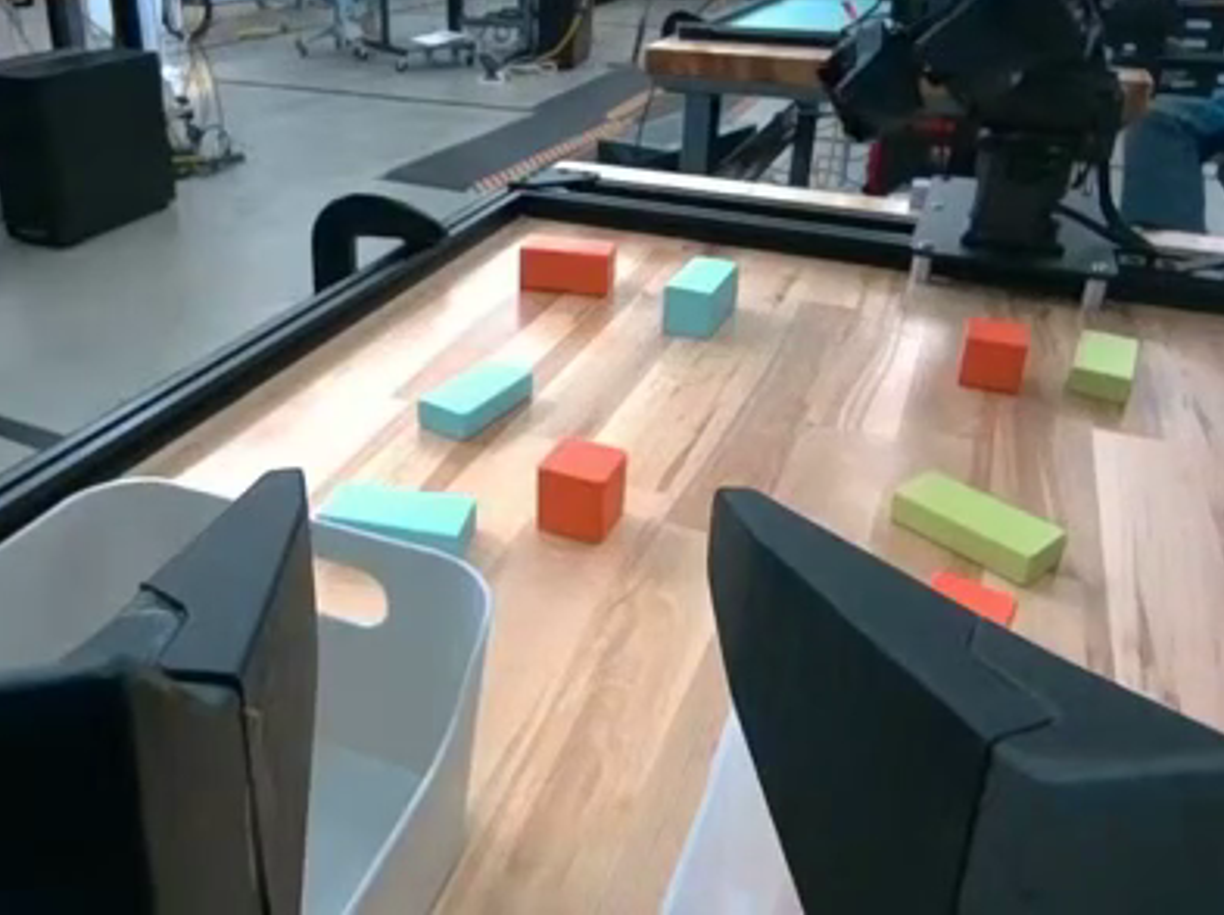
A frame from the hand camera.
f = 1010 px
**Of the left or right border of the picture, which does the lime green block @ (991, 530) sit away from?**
left

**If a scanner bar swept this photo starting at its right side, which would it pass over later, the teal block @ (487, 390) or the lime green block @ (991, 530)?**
the teal block

